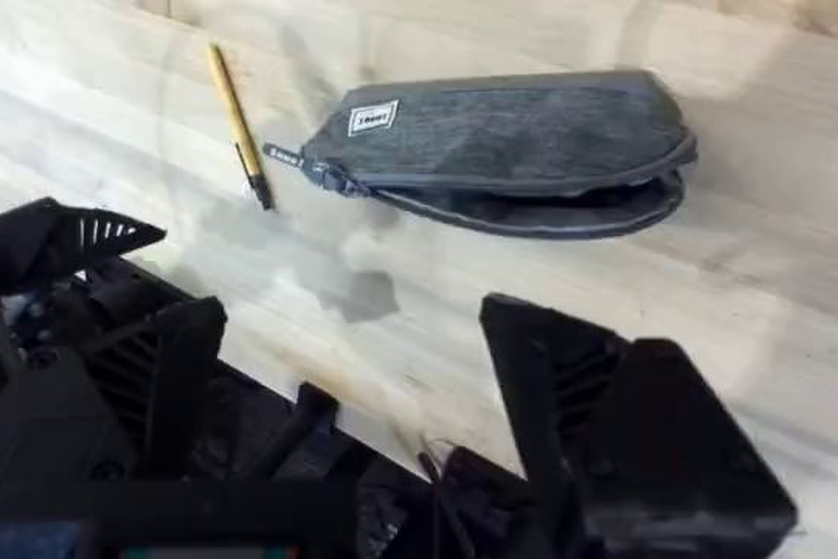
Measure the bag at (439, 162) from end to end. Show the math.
True span ≈ 22.0 cm
Edges: (301, 169), (696, 150)
Apparent span = √((696 - 301)² + (169 - 150)²) = 395 px
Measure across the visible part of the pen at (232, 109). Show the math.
True span ≈ 14.4 cm
Edges: (210, 44), (266, 208)
Apparent span = √((266 - 210)² + (208 - 44)²) = 173 px
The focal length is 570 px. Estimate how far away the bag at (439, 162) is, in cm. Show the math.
Depth = focal length × true span / apparent span = 570 × 22.0 / 395 = 31.7 cm
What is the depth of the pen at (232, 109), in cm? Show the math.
Depth = focal length × true span / apparent span = 570 × 14.4 / 173 = 47.4 cm
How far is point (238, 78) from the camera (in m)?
0.475
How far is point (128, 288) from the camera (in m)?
0.638
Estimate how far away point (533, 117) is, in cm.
31.5
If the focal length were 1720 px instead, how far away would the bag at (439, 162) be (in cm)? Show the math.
Depth = focal length × true span / apparent span = 1720 × 22.0 / 395 = 95.8 cm
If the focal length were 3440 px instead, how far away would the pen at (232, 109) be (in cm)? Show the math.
Depth = focal length × true span / apparent span = 3440 × 14.4 / 173 = 286.3 cm
